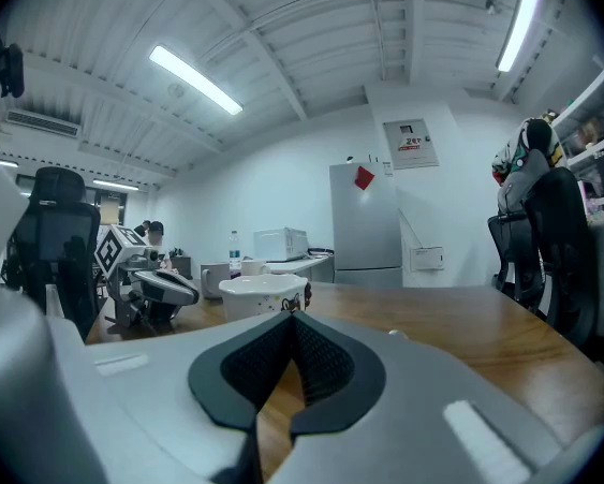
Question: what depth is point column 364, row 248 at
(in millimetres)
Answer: 1137 mm.

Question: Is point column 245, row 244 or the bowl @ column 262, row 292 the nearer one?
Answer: The bowl @ column 262, row 292.

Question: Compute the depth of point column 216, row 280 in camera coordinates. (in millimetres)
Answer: 388 mm.

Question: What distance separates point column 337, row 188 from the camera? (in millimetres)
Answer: 1179 mm.

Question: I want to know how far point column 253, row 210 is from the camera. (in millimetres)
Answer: 2196 mm.

